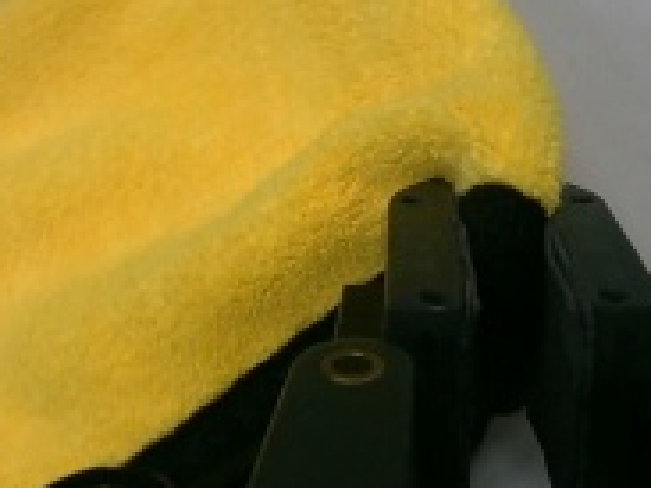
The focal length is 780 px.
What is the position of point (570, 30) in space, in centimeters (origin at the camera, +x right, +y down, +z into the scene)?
(5.1, -4.4, 15.2)

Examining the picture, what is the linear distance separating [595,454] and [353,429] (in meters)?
0.027

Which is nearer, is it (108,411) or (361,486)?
(361,486)

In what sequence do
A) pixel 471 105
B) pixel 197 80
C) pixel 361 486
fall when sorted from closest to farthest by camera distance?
pixel 361 486 → pixel 471 105 → pixel 197 80

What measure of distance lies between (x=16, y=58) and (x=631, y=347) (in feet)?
0.539

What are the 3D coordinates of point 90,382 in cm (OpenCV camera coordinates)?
(-3.6, 2.1, 12.8)

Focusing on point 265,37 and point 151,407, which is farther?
point 265,37

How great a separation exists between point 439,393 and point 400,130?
0.050 m

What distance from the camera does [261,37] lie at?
16.6 centimetres

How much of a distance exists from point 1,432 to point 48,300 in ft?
0.084

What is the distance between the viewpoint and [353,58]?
14.6 cm

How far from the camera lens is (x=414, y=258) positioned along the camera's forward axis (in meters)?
0.084

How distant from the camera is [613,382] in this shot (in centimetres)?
7.2

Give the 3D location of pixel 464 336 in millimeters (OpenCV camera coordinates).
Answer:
(14, 9, 75)

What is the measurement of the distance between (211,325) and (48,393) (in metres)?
0.029

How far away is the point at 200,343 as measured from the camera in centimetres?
12.3

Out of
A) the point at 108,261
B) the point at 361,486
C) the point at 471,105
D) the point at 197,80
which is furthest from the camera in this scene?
the point at 197,80

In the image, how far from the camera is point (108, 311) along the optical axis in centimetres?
13.2

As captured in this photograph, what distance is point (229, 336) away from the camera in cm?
12.3

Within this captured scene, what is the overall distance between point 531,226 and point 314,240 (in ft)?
0.119

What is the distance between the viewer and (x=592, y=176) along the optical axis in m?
0.136

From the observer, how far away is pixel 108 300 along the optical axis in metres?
0.133

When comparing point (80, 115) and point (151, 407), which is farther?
point (80, 115)
